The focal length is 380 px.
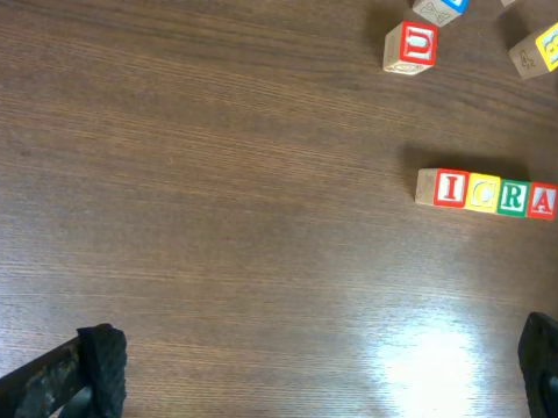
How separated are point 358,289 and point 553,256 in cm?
20.5

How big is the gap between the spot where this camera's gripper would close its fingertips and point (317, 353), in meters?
0.249

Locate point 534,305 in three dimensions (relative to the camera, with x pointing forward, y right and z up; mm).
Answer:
(351, 253, -96)

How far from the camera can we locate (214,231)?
0.991 feet

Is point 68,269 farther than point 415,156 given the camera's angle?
No

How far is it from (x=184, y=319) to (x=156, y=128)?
5.90 inches

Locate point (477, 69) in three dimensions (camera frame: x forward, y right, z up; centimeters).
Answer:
(31.8, 17.5, 12.4)

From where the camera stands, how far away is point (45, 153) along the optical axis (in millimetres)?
280

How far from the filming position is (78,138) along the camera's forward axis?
11.11 inches

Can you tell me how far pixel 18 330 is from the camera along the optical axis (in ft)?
0.952

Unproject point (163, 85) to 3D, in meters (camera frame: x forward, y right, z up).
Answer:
(0.286, -0.085, 0.091)

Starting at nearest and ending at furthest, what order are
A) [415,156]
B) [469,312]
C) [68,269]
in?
1. [68,269]
2. [415,156]
3. [469,312]

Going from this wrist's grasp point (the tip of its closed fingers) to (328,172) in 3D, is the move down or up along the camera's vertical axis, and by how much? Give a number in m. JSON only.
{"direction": "up", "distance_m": 0.064}

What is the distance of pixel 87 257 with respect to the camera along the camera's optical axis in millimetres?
291

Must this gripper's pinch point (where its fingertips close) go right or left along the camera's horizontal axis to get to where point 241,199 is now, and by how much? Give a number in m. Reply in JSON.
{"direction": "left", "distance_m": 0.036}

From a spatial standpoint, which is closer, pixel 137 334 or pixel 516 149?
pixel 137 334

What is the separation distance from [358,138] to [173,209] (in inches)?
6.23

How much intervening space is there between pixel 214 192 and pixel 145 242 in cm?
6.4

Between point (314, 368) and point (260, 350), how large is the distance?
0.167ft

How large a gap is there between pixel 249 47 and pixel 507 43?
23.0cm

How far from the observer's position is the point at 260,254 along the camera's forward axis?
1.013ft

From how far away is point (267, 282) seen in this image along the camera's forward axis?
0.312 meters

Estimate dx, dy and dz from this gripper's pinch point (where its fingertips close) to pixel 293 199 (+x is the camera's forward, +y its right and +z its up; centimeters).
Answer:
(21.3, 0.5, 4.2)

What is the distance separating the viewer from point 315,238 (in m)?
0.314

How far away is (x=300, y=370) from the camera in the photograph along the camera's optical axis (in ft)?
1.063

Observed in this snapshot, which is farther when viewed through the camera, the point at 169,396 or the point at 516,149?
the point at 516,149

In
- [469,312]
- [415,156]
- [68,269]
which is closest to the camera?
[68,269]
